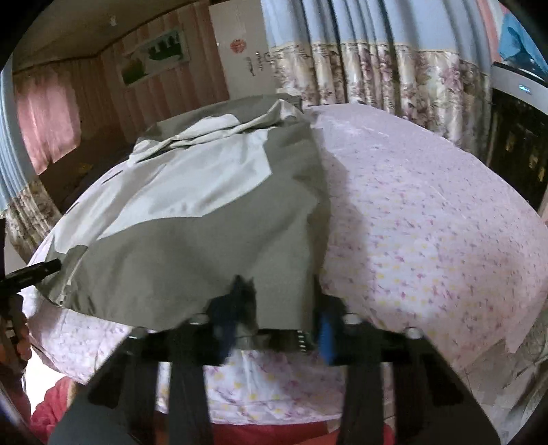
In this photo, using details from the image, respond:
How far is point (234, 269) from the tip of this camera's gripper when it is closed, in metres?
0.028

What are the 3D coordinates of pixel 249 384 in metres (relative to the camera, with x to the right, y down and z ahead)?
(-0.013, 0.079, 0.082)

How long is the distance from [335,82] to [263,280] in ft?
2.340

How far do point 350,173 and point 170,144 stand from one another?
0.404m

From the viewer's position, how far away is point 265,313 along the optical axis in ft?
0.307

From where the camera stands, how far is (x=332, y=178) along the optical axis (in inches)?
8.43

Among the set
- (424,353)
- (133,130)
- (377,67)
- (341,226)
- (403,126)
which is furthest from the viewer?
(133,130)

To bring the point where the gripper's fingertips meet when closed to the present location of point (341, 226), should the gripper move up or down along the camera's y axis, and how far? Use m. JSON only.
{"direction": "up", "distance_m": 0.036}

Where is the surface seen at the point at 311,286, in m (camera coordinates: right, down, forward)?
(0.018, 0.031, 0.101)

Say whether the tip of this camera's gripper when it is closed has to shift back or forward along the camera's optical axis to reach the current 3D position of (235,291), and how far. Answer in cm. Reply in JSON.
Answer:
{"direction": "back", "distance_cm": 2.9}

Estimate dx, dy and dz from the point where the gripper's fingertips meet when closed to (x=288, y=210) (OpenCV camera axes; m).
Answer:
(0.008, -0.047, 0.021)

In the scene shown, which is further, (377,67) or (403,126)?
(377,67)

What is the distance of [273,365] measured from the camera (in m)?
0.089

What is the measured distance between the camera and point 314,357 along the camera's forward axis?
0.088 meters

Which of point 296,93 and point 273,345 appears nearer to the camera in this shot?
point 273,345

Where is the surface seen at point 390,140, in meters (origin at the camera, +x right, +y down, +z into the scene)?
(0.179, -0.133, 0.276)

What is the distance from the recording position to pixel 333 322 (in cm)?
7.2

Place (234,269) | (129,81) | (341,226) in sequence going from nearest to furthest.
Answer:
1. (234,269)
2. (341,226)
3. (129,81)

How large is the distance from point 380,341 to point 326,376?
0.038m

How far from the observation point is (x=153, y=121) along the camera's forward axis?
283.7cm

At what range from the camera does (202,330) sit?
0.069 metres

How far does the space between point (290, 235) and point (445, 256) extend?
0.357 feet

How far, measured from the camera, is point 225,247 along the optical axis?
0.144 meters

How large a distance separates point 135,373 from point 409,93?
2.692 ft

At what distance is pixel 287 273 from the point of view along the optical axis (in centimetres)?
10.9

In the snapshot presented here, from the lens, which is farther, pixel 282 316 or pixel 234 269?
pixel 234 269

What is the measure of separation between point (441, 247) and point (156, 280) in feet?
0.657
